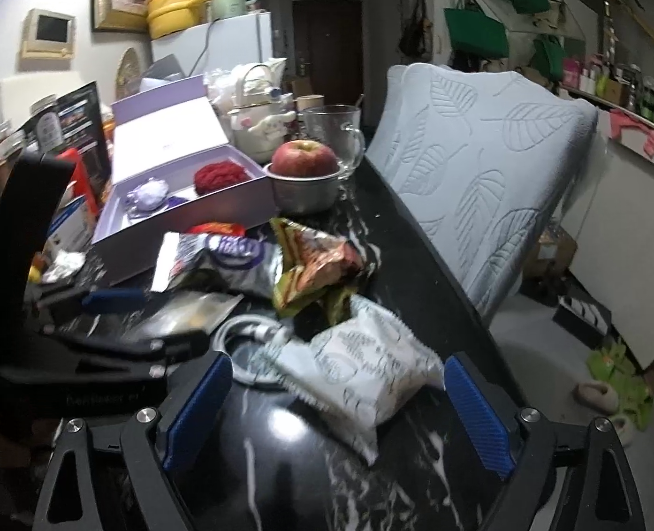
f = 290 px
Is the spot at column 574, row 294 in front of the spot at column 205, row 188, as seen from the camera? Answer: No
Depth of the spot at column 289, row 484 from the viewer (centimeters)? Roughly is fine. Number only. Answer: 13
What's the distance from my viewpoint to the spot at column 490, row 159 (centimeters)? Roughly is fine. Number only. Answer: 35
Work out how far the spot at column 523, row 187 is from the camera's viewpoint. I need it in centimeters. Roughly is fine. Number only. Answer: 29
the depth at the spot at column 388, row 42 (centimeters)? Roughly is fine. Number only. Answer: 254
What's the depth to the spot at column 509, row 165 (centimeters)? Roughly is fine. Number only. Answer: 32
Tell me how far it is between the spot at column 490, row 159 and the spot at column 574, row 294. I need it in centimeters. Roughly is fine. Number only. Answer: 125
